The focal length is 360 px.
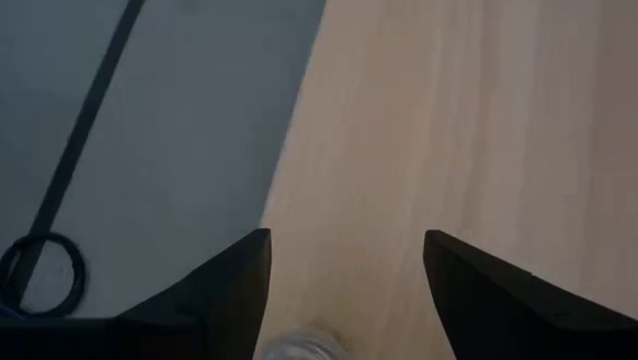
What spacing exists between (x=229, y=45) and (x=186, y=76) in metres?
0.192

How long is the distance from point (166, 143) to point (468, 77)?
119.4 centimetres

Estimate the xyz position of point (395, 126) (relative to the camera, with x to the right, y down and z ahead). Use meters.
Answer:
(0.038, -0.027, 0.180)

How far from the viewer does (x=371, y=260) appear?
0.534ft

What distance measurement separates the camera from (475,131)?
0.577ft

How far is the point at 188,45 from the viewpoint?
131.6 centimetres

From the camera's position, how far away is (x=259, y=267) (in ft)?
0.290

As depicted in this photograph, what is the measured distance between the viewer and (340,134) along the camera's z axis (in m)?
0.181

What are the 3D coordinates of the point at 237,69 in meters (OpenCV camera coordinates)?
(-0.293, -0.395, 1.272)

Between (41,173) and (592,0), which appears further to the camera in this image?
(41,173)

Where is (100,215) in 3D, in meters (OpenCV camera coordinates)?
(-0.724, 0.118, 1.160)

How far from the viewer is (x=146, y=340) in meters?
0.041

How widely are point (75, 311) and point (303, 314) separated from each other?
1.239 m

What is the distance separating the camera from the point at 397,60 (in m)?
0.190

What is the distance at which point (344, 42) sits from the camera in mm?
196

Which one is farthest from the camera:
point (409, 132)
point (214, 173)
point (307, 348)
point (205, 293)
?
point (214, 173)

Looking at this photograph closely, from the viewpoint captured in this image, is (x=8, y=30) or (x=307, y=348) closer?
(x=307, y=348)

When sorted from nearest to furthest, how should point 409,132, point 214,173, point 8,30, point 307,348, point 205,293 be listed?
point 205,293
point 307,348
point 409,132
point 214,173
point 8,30

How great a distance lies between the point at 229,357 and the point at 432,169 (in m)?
0.132

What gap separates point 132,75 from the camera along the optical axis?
130.0 centimetres

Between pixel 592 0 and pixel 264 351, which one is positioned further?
pixel 592 0

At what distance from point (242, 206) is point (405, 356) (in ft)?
3.338

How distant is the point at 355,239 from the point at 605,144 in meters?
0.129
